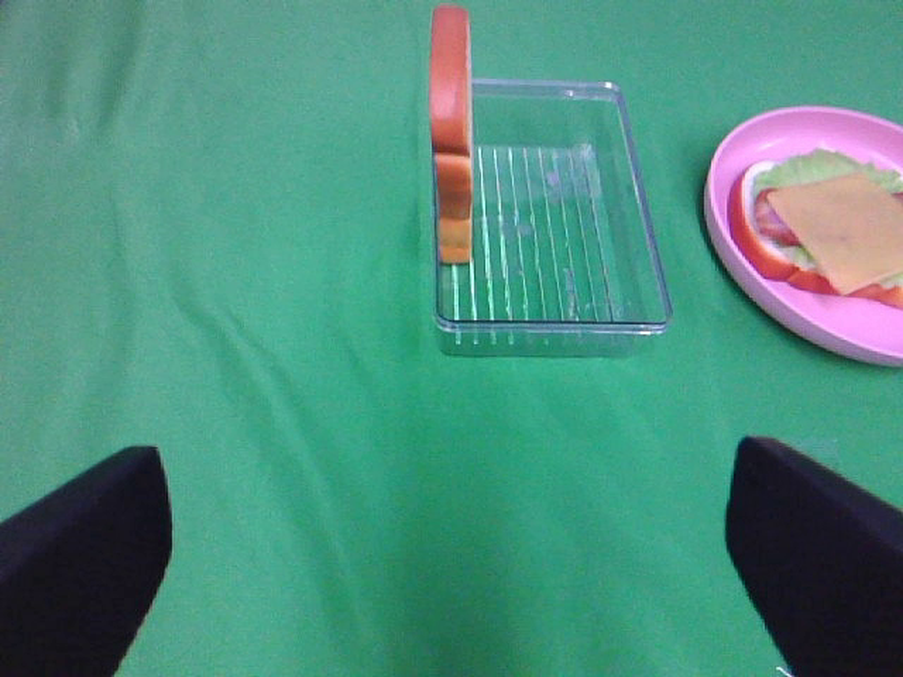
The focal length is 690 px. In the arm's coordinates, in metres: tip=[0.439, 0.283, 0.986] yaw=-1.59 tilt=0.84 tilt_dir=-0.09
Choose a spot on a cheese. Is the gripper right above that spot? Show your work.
Cheese: at (844, 219)
Going straight down, the gripper lands at: (392, 604)
Gap right in the picture ≈ 0.281 m
Gap up in the picture ≈ 0.232 m
Picture right, in the arm's axes = (cos(yaw), sin(yaw)) = (cos(-1.59), sin(-1.59)) = (-0.019, -1.000)
Picture up, in the arm's axes = (-sin(yaw), cos(yaw)) = (1.000, -0.019)
Move = gap right × picture right + gap up × picture up = 0.281 × (-0.019, -1.000) + 0.232 × (1.000, -0.019) = (0.227, -0.285) m
Target = tip + move = (0.439, 0.283) + (0.227, -0.285) = (0.666, -0.002) m
Length of the move = √(0.227² + (-0.285)²) = 0.364 m
Lined up (within 0.02 m)? 0.364 ≥ 0.02, so no
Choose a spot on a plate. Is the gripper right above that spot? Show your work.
Plate: at (854, 327)
Going straight down, the gripper lands at: (392, 604)
Gap right in the picture ≈ 0.284 m
Gap up in the picture ≈ 0.165 m
Picture right, in the arm's axes = (cos(yaw), sin(yaw)) = (cos(-1.59), sin(-1.59)) = (-0.019, -1.000)
Picture up, in the arm's axes = (-sin(yaw), cos(yaw)) = (1.000, -0.019)
Move = gap right × picture right + gap up × picture up = 0.284 × (-0.019, -1.000) + 0.165 × (1.000, -0.019) = (0.160, -0.287) m
Target = tip + move = (0.439, 0.283) + (0.160, -0.287) = (0.599, -0.004) m
Length of the move = √(0.160² + (-0.287)²) = 0.329 m
Lined up (within 0.02 m)? 0.329 ≥ 0.02, so no
